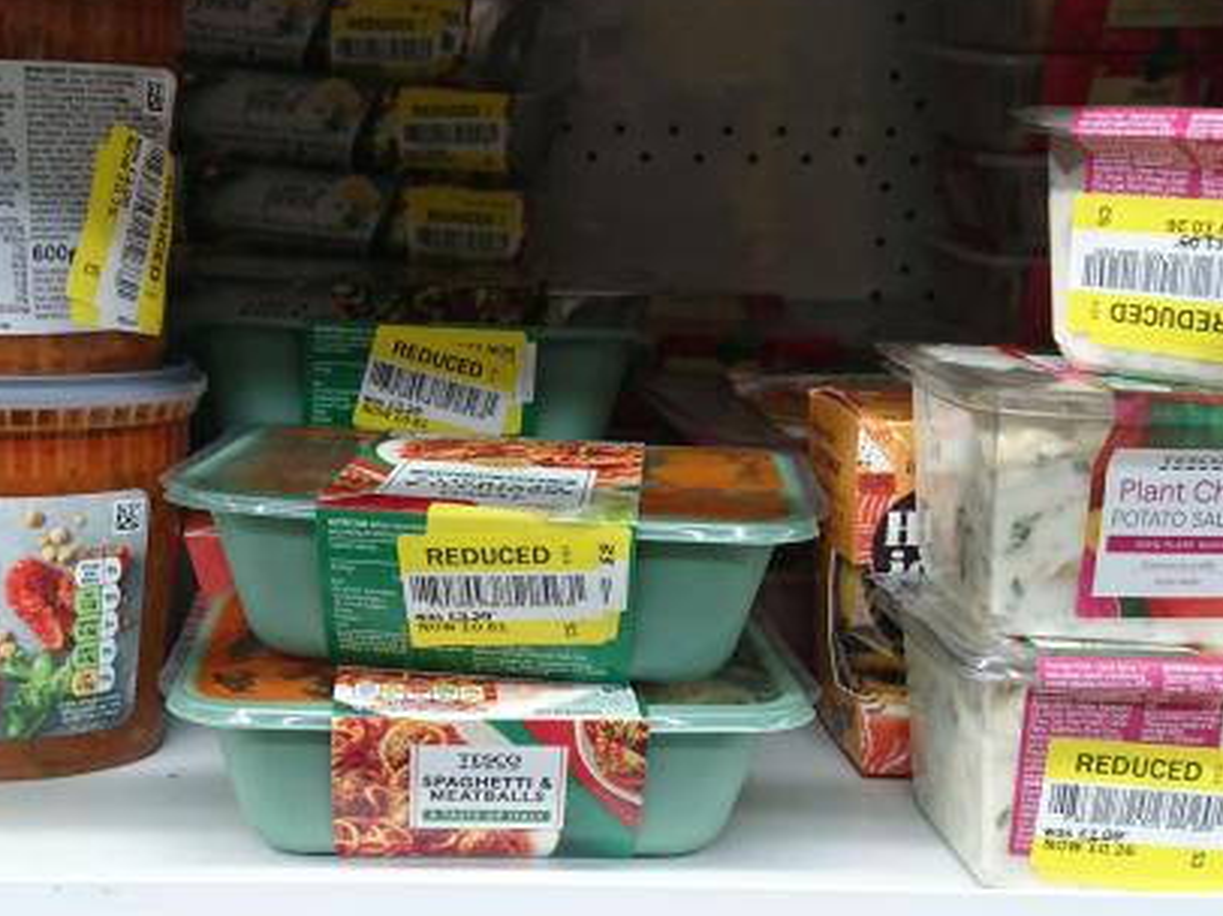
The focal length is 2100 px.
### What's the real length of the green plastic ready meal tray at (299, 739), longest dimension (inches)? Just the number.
6.5

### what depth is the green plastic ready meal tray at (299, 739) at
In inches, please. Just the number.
21.2

